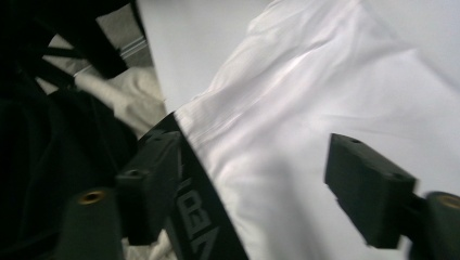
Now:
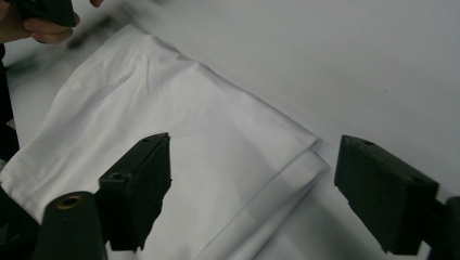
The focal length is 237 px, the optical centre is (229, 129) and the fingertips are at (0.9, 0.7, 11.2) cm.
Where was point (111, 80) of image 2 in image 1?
[305, 41]
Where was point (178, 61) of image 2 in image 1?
[392, 40]
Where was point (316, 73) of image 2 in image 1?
out of view
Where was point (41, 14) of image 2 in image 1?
out of view
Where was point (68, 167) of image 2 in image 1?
[241, 125]
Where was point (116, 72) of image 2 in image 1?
[313, 32]
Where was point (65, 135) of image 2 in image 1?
[246, 90]
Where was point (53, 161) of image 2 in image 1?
[228, 115]
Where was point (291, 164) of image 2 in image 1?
out of view
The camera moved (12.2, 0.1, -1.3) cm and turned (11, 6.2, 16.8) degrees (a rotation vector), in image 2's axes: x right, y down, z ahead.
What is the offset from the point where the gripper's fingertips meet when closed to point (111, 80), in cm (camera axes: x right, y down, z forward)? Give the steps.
In image 1: (305, 41)
Lens distortion: small
Corrected for the turn = (305, 41) rotated by (-11, -6.2, -16.8) degrees = (255, 78)
Shift in x = 255 - 111 = 144 px
Pixels from centre = 255 - 229 = 26 px
Depth = (focal length * move right - pixels from centre * move ahead) / shift = (237 * 12.2 - 26 * (-1.3)) / 144 = (2891.4 - (-33.8)) / 144 = 2925.2 / 144 = 20.3 cm
Right of the camera = (x - centre x) * depth / focal length = (111 - 229) * 20.3 / 237 = -10.1 cm
Down from the camera = (y - centre y) * depth / focal length = (80 - 129) * 20.3 / 237 = -4.2 cm
Offset = (right, down, depth) - fingertips = (-10.1, -4.2, 20.3) - (0.9, 0.7, 11.2) = (-11.0, -4.9, 9.1) cm
Between the fingers? no
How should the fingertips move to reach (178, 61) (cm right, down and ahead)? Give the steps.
In image 1: (392, 40)
Lens distortion: small
Corrected for the turn = (392, 40) rotated by (-11, -6.2, -16.8) degrees = (326, 58)
Shift in x = 326 - 178 = 148 px
Pixels from centre = 326 - 229 = 97 px
Depth = (focal length * move right - pixels from centre * move ahead) / shift = (237 * 12.2 - 97 * (-1.3)) / 148 = (2891.4 - (-126.1)) / 148 = 3017.5 / 148 = 20.4 cm
Right of the camera = (x - centre x) * depth / focal length = (178 - 229) * 20.4 / 237 = -4.4 cm
Down from the camera = (y - centre y) * depth / focal length = (61 - 129) * 20.4 / 237 = -5.9 cm
Offset = (right, down, depth) - fingertips = (-4.4, -5.9, 20.4) - (0.9, 0.7, 11.2) = (-5.3, -6.6, 9.2) cm
Between the fingers? no
